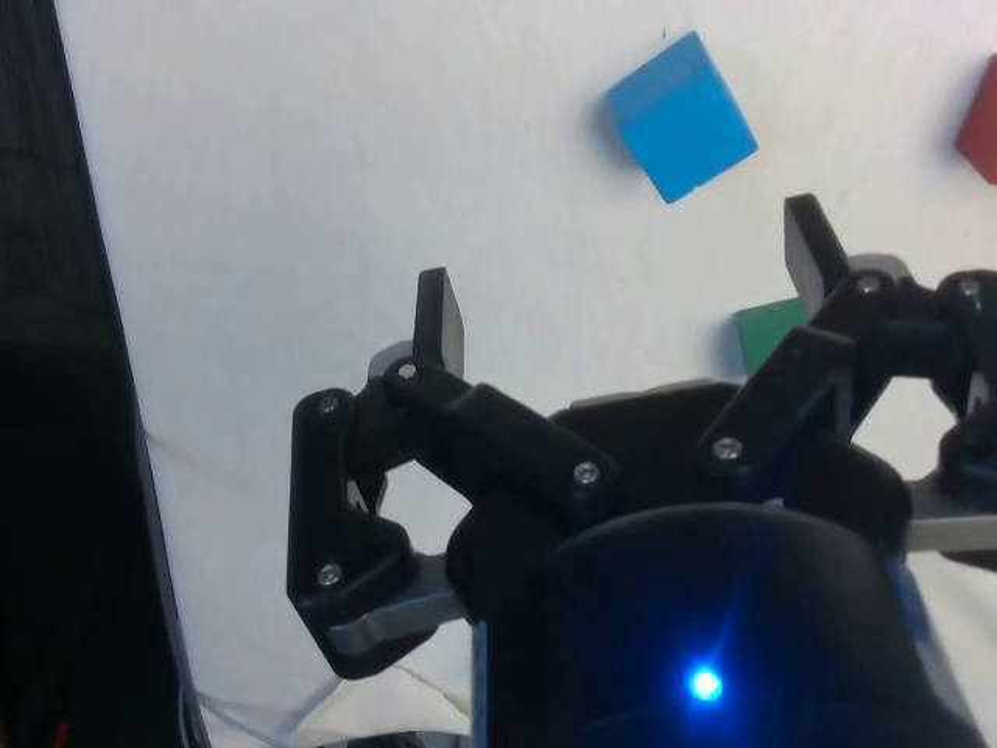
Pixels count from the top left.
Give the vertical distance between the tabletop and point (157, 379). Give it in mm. 0mm.
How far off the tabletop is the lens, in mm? 477mm.
